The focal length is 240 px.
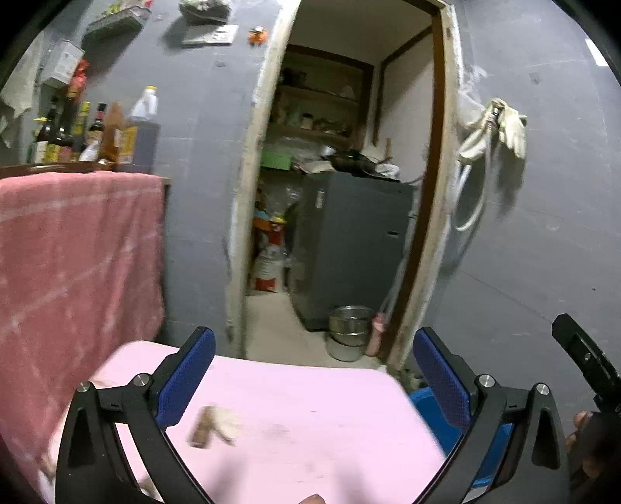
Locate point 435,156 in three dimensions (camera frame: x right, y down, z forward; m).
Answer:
(0.512, -0.433, 0.815)

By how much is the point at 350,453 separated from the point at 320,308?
41.08 inches

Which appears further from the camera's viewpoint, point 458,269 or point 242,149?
point 458,269

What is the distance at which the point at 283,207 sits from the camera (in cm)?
186.4

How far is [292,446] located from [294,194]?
1.81 metres

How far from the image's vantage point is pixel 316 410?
0.26 meters

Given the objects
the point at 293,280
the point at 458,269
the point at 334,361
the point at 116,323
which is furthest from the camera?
the point at 293,280

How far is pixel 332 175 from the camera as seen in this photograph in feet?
3.43

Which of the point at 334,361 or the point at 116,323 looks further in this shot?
the point at 334,361

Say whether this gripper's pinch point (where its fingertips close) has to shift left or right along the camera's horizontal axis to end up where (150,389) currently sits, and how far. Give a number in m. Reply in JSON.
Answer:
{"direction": "left", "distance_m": 0.053}

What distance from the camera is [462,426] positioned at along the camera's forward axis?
0.05m

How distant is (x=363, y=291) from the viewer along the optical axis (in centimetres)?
126.8

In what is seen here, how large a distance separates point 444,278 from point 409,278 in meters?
0.16

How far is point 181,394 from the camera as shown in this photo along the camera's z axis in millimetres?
67

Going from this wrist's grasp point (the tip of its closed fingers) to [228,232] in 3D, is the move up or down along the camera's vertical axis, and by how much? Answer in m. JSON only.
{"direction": "up", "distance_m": 0.119}

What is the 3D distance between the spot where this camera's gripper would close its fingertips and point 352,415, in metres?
0.22

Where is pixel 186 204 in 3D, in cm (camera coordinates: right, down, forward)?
(-36.4, -16.4, 61.2)

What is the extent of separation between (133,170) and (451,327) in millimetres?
1196

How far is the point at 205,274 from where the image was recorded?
688 mm

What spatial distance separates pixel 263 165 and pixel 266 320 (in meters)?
1.14

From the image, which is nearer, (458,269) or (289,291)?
(458,269)

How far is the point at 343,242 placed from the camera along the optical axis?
1160 millimetres

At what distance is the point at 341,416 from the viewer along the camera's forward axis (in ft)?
0.84

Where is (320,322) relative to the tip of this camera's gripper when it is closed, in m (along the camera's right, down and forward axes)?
(0.049, 0.303, 1.140)

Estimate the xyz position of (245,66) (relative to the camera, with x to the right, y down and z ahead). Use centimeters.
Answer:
(-19.8, -58.8, 51.8)

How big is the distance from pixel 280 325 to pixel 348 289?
0.44 m

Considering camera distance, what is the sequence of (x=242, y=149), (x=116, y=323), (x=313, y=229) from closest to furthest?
(x=116, y=323)
(x=242, y=149)
(x=313, y=229)
